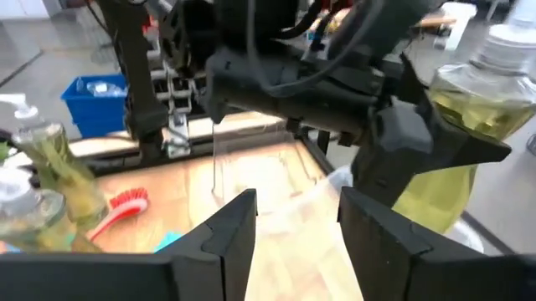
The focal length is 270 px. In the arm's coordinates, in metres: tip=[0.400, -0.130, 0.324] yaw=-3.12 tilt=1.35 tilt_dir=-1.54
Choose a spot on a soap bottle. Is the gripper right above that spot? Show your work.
Soap bottle: at (39, 138)
Spot straight below the gripper: below the image
Gap right in the image ≈ -0.346 m
Gap up in the image ≈ 0.250 m
Image right, in the arm's axes = (cos(yaw), sin(yaw)) = (cos(-3.12), sin(-3.12)) = (-1.000, -0.022)
Image up, in the arm's axes = (-sin(yaw), cos(yaw)) = (0.022, -1.000)
Move = gap right · image right + gap up · image up = -0.346 · (-1.000, -0.022) + 0.250 · (0.022, -1.000) = (0.351, -0.242) m
Goal = tip + move = (0.400, -0.130) + (0.351, -0.242) = (0.751, -0.372) m
Distance to move = √(0.351² + (-0.242)²) = 0.426 m
Lined up (within 0.02 m)? 0.426 ≥ 0.02, so no
